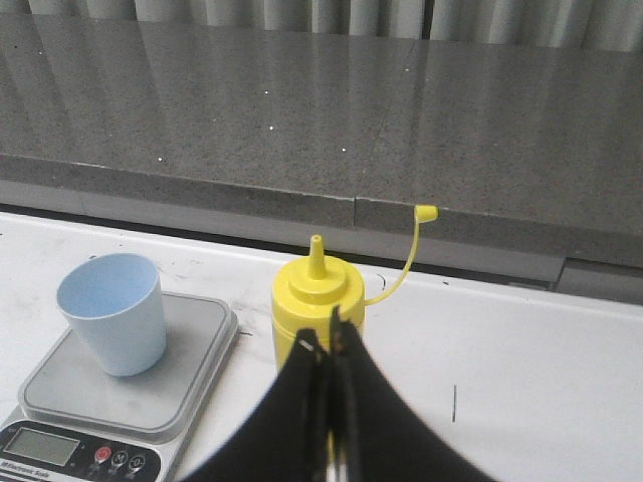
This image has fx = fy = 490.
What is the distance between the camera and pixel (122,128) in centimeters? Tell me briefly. Close to 67.7 centimetres.
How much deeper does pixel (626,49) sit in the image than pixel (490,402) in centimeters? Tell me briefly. Around 50.4 centimetres, I think.
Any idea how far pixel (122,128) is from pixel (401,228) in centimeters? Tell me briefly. Roughly 40.6 centimetres in a straight line.
